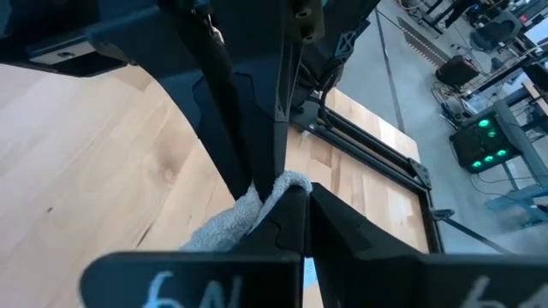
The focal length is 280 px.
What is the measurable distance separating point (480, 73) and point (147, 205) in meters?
4.616

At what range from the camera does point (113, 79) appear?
0.378m

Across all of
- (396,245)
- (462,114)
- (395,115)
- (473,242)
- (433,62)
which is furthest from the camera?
(433,62)

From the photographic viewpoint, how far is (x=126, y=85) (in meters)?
0.383

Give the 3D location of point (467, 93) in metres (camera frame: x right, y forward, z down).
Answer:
(2.631, 3.747, -0.809)

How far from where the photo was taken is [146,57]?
3.60 inches

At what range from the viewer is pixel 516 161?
9.639ft

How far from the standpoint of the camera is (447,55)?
4202mm

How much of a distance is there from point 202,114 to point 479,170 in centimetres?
373.3

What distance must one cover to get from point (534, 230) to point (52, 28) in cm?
424.9

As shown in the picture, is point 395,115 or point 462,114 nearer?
point 395,115

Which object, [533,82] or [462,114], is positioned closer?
[533,82]

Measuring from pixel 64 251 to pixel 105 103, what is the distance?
0.605 feet

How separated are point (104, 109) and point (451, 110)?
13.470ft

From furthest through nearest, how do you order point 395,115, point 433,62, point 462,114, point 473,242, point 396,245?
point 433,62 > point 462,114 > point 395,115 > point 473,242 > point 396,245

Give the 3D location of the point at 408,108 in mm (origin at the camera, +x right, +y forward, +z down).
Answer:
(1516, 3127, -507)

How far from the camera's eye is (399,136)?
71.6cm

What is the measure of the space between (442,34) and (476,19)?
1.622ft

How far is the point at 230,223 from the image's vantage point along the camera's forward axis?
105 millimetres

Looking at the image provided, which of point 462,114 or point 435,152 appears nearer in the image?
point 435,152

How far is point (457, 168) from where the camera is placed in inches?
116.22

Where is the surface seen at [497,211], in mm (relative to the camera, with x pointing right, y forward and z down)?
(2350, 2883, 617)

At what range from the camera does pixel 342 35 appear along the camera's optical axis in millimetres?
378
